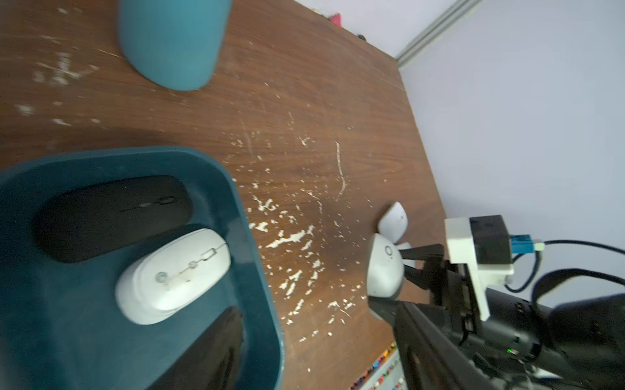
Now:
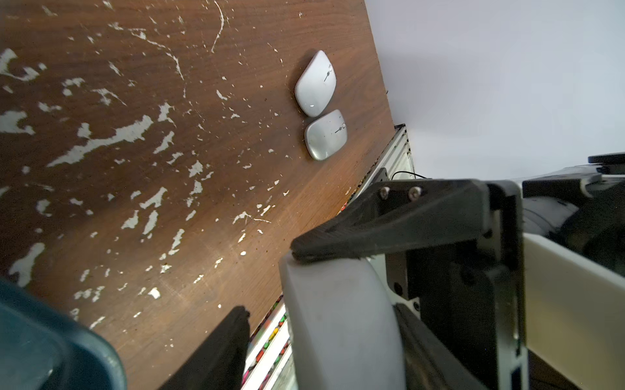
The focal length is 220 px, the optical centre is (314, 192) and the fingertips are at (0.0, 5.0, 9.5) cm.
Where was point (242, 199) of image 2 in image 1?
[335, 291]
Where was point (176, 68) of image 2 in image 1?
[319, 208]
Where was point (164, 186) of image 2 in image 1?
[301, 269]
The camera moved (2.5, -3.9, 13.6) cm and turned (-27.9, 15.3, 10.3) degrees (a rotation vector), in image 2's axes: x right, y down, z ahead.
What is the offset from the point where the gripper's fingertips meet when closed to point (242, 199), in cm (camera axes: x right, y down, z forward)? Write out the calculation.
In image 1: (335, 291)
Lens distortion: small
Corrected for the turn = (335, 291) rotated by (27.9, -15.3, -10.3) degrees = (282, 178)
Disparity in x = 282 − 242 = 40 px
Pixels from centre = 282 − 314 = -32 px
Depth = (focal length × move right − pixels from centre × move ahead) ÷ disparity = (220 × 2.5 − (-32) × 13.6) ÷ 40 = (550 − (-435.2)) ÷ 40 = 985.2 ÷ 40 = 24.6 cm
Right of the camera = (x − centre x) × depth ÷ focal length = (242 − 314) × 24.6 ÷ 220 = -8.1 cm
Down from the camera = (y − centre y) × depth ÷ focal length = (199 − 192) × 24.6 ÷ 220 = 0.8 cm
From the fingertips = (right, down, depth) − fingertips = (-8.1, 0.8, 24.6) − (0.0, 5.0, 9.5) = (-8.1, -4.2, 15.1) cm
Between the fingers? no
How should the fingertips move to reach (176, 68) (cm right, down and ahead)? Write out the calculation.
In image 1: (319, 208)
Lens distortion: small
Corrected for the turn = (319, 208) rotated by (27.9, -15.3, -10.3) degrees = (248, 98)
Disparity in x = 248 − 176 = 72 px
Pixels from centre = 248 − 314 = -66 px
Depth = (focal length × move right − pixels from centre × move ahead) ÷ disparity = (220 × 2.5 − (-66) × 13.6) ÷ 72 = (550 − (-897.6)) ÷ 72 = 1447.6 ÷ 72 = 20.1 cm
Right of the camera ≈ -12.7 cm
Down from the camera ≈ -10.7 cm
From the fingertips = (right, down, depth) − fingertips = (-12.7, -10.7, 20.1) − (0.0, 5.0, 9.5) = (-12.7, -15.7, 10.6) cm
Between the fingers? no
